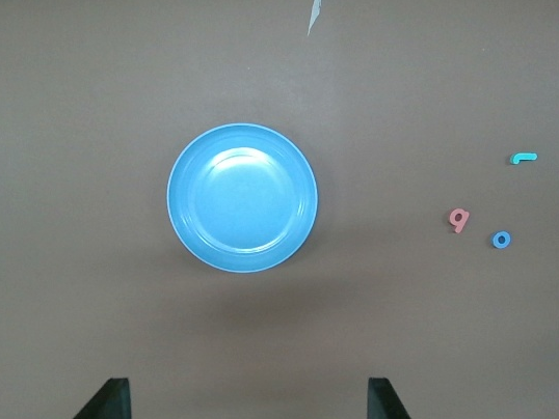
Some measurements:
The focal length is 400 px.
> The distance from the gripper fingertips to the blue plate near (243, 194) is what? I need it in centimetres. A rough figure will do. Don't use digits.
Forty centimetres.
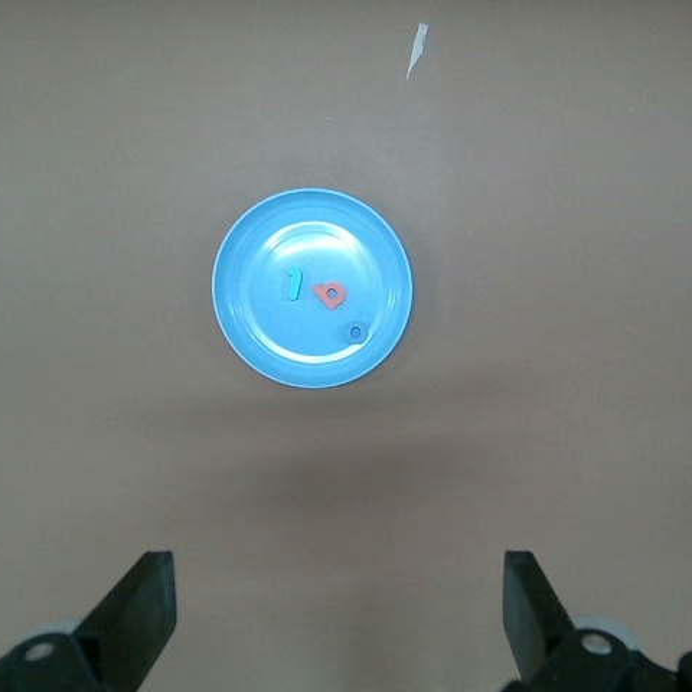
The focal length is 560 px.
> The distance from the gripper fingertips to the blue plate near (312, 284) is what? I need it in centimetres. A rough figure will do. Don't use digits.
Forty-three centimetres.
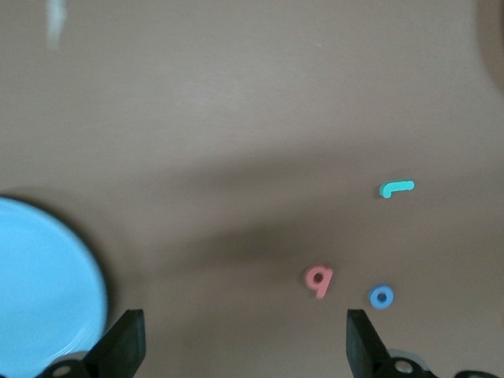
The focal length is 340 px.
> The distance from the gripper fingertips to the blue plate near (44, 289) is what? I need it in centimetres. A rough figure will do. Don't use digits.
Twenty-six centimetres.
